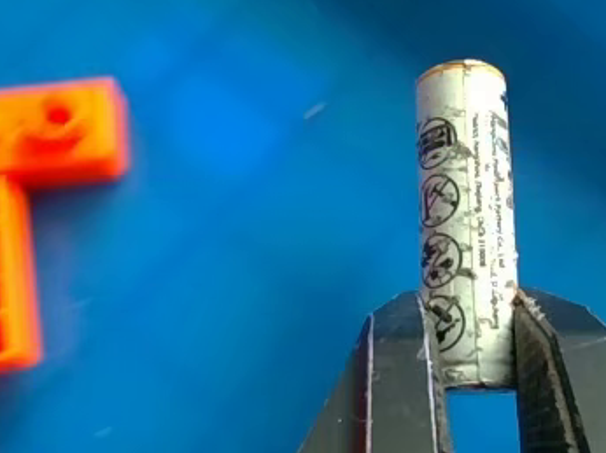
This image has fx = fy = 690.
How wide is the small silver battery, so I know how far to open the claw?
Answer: 0.5 inches.
